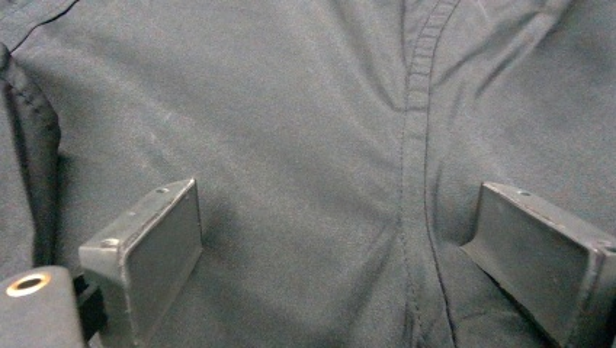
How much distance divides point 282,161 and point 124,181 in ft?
0.255

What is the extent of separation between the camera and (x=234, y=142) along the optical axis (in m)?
0.155

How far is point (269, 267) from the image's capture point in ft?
0.404

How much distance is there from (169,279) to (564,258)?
0.089 meters

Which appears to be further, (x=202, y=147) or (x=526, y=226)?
(x=202, y=147)

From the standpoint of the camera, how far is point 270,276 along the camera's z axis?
12.1 cm

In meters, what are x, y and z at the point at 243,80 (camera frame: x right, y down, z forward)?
(-0.034, -0.049, 0.165)

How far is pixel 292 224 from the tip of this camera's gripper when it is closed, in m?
0.038

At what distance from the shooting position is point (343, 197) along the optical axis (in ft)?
0.474

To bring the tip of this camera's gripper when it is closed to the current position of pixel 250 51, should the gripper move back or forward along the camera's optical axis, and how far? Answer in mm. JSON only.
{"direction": "forward", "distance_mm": 59}

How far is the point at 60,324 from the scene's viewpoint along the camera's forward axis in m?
0.049

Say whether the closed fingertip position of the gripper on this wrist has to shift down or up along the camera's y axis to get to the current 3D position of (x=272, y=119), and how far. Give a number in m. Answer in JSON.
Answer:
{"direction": "up", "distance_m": 0.033}

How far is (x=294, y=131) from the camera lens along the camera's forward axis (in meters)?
0.153

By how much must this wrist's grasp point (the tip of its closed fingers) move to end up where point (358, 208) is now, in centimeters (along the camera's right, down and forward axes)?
(1.4, 0.9, 3.0)

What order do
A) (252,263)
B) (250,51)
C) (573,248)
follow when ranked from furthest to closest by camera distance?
1. (250,51)
2. (252,263)
3. (573,248)

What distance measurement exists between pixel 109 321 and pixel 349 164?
108 millimetres

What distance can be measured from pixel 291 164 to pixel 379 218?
47mm

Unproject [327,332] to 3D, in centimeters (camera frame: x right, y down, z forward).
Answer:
(0.8, 6.6, 12.9)

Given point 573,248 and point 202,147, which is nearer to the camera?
point 573,248

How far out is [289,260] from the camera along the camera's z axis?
13.6 cm

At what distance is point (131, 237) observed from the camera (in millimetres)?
64

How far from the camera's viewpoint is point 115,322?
6.4cm

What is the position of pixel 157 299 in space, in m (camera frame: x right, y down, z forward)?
(-0.034, 0.029, 0.071)

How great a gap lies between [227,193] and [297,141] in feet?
0.134

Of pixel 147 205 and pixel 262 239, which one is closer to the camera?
pixel 147 205

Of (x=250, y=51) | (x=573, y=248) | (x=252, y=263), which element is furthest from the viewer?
(x=250, y=51)

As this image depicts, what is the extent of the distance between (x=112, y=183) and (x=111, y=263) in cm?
10.9
